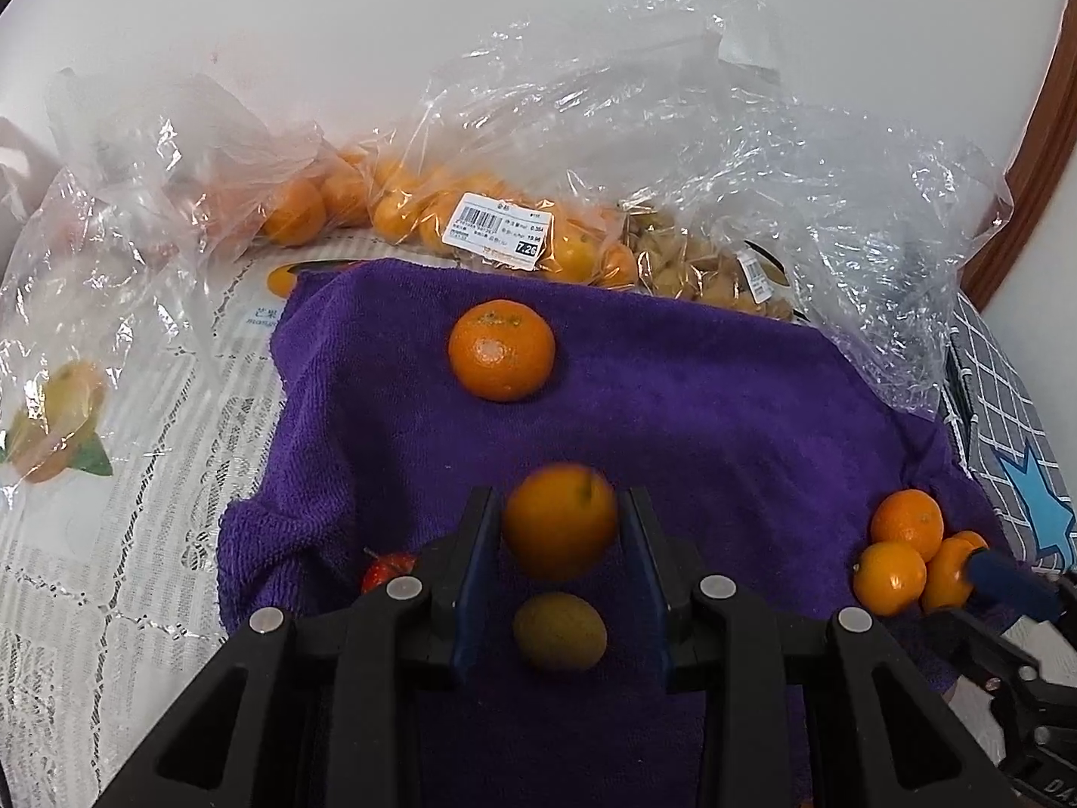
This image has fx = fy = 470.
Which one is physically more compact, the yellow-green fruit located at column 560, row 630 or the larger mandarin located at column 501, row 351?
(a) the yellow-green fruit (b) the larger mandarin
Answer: (a) the yellow-green fruit
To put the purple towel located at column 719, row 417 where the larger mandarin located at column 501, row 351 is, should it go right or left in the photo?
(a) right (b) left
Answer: (b) left
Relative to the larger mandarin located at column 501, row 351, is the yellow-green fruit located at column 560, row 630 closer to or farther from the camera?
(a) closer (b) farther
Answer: (a) closer
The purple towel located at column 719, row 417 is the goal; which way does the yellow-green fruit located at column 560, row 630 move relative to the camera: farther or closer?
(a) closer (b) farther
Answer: (b) farther
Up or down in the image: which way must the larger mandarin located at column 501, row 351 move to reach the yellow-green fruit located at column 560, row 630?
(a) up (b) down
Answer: (b) down
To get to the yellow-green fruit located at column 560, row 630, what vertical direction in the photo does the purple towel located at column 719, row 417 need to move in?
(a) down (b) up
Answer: (a) down
